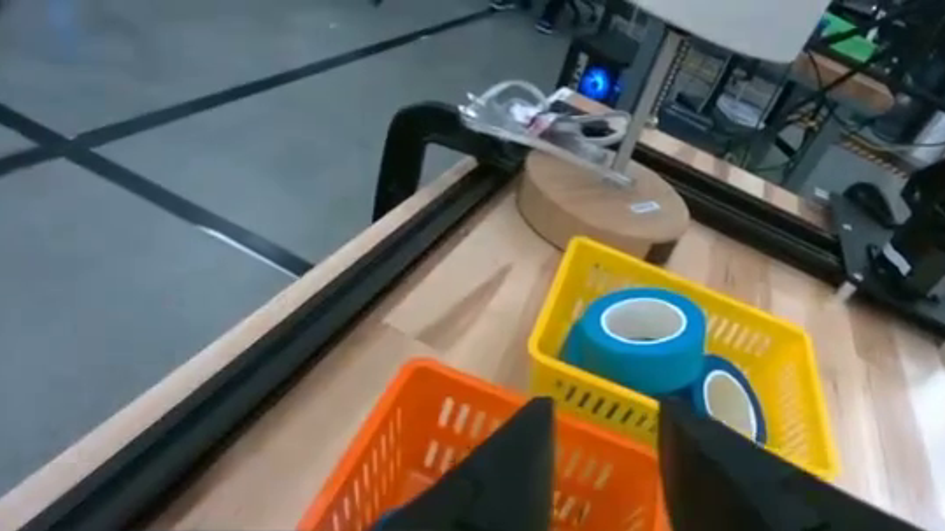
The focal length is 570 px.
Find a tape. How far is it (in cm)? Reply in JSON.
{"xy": [637, 340], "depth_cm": 27.8}
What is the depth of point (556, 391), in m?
0.260
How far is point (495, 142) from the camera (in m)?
0.438
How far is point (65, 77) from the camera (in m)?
1.761
